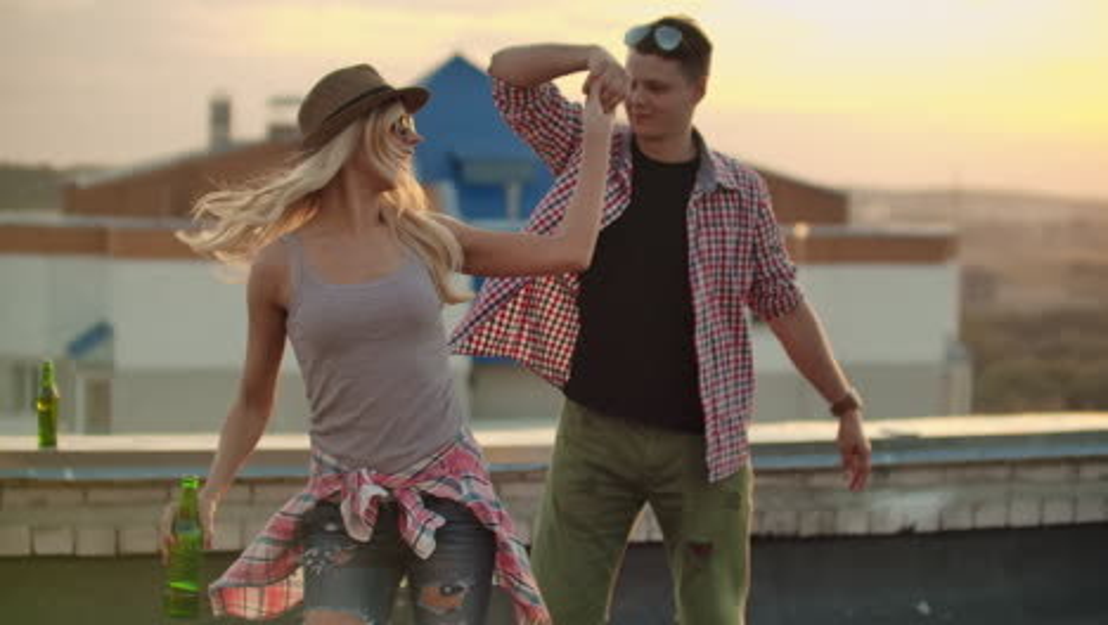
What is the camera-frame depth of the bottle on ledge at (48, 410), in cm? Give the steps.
Edges: (47, 360), (46, 449)
Actual size across the view: about 26.3 cm
Apparent size = sqrt((47 - 46)^2 + (449 - 360)^2) = 89 px
Focal length: about 1680 px
Depth = focal length * actual size / apparent size = 1680 * 26.3 / 89 = 496.4 cm
